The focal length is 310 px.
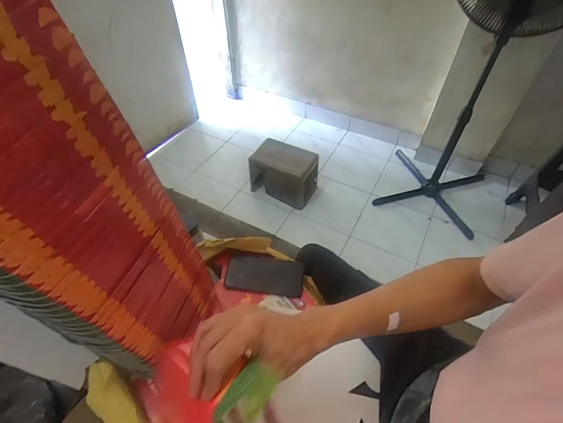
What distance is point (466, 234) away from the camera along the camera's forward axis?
1375 millimetres

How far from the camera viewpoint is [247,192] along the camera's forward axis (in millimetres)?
1619

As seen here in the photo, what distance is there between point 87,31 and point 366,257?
5.019 ft

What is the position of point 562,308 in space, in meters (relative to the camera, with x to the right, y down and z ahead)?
(0.234, 0.081, 0.261)

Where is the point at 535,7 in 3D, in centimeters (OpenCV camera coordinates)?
(69.5, -55.7, 85.8)

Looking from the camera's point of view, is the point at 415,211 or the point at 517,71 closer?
the point at 517,71

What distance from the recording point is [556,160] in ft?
4.091

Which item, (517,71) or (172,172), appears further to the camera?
(172,172)

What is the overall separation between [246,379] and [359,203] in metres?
1.347

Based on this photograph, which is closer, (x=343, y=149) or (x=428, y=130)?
(x=428, y=130)

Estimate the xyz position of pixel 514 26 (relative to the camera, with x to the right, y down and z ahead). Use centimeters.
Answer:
(68.2, -53.8, 91.6)

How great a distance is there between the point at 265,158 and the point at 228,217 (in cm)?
32.2

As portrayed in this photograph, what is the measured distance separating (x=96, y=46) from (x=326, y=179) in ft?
4.028

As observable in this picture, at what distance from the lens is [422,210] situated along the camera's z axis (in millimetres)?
1491

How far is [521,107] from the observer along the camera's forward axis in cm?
129.7

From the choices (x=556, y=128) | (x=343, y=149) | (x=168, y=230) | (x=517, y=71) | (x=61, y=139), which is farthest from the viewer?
(x=343, y=149)

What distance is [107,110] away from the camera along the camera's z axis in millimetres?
310

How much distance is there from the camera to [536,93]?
1.256 m

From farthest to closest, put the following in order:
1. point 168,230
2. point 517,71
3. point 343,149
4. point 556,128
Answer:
point 343,149 > point 556,128 > point 517,71 > point 168,230

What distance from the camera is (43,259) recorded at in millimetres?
274

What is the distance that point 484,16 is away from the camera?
992mm

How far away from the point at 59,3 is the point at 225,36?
87.2cm

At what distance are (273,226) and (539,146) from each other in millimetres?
1290
